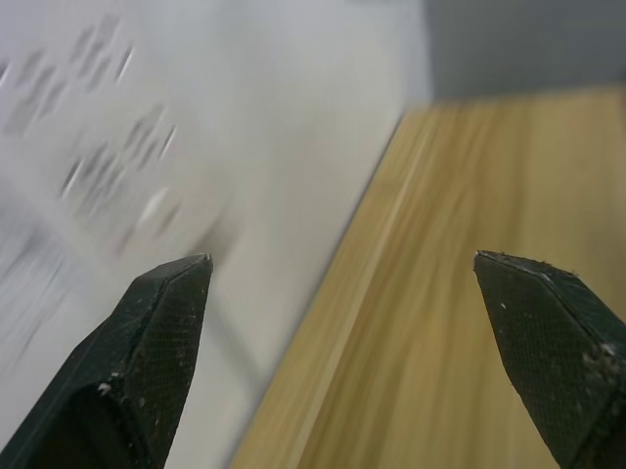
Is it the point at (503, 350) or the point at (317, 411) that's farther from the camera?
point at (317, 411)

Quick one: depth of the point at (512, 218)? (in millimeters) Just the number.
402

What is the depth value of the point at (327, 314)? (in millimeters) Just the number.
402

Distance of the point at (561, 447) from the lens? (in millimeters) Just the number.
68

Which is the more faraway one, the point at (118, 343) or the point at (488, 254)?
point at (488, 254)

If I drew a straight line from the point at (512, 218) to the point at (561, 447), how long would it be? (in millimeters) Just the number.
375

